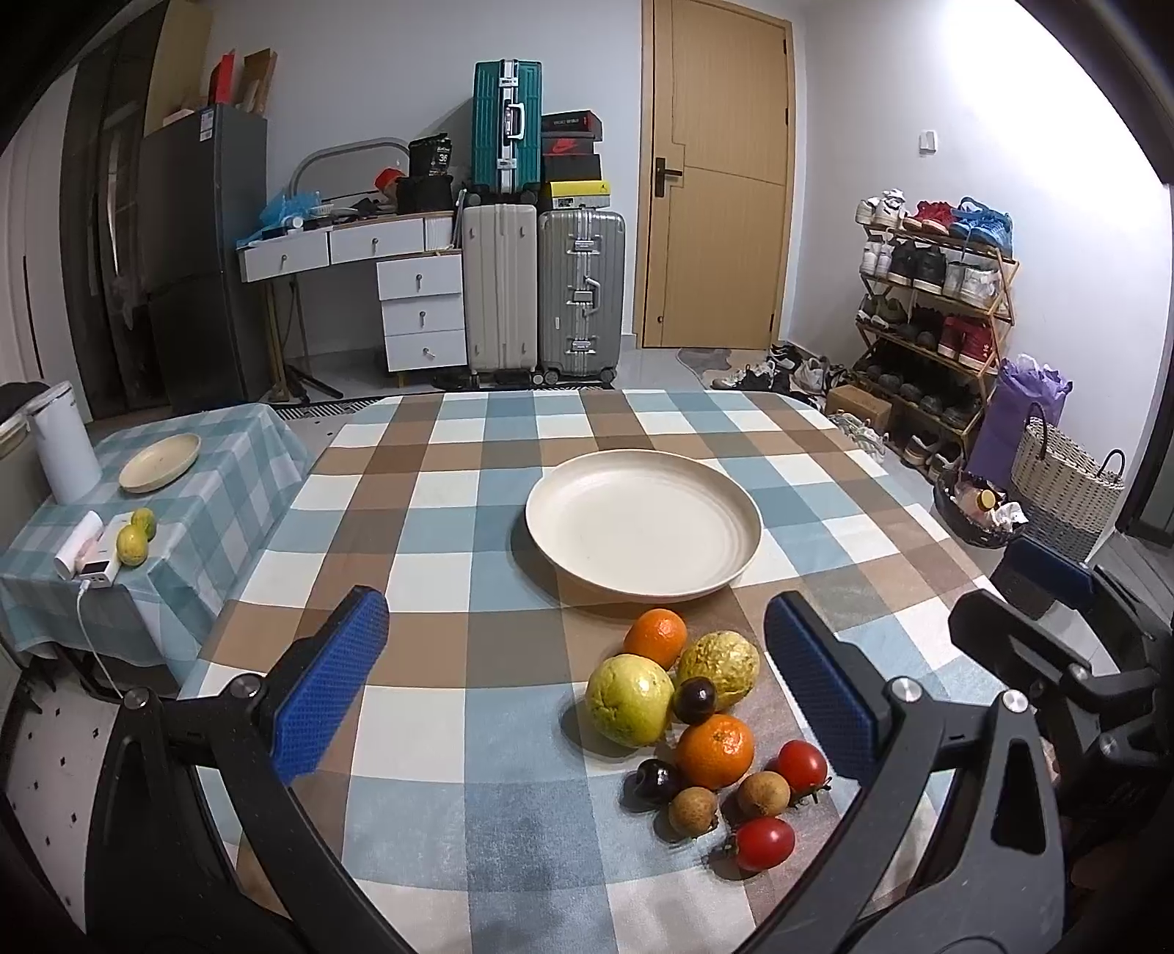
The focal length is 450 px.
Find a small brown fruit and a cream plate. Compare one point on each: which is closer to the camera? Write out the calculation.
Small brown fruit: at (764, 793), depth ≈ 16.4 cm
Cream plate: at (646, 525), depth ≈ 39.1 cm
Depths: 16.4 < 39.1
Closer to the camera: small brown fruit
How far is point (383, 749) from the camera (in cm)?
20.3
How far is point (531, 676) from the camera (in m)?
0.260
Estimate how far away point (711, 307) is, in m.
2.449
